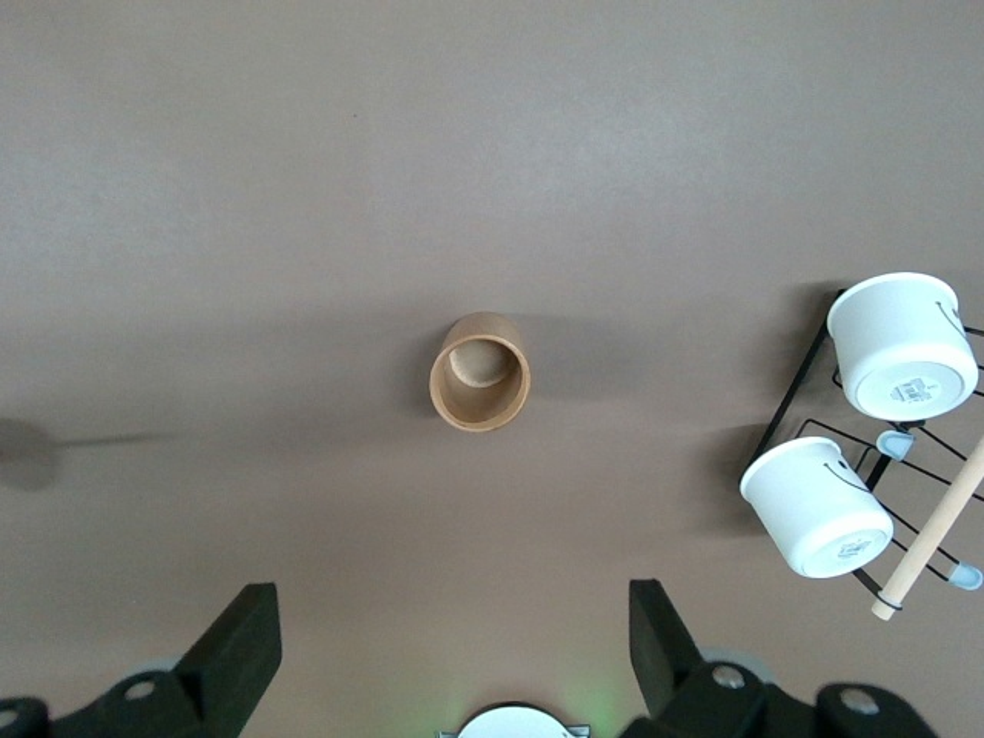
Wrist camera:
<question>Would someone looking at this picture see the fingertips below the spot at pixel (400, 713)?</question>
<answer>no</answer>
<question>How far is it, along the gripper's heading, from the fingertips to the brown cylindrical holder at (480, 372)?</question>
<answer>~423 millimetres</answer>
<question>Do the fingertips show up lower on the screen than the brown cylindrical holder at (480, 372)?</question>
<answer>yes</answer>
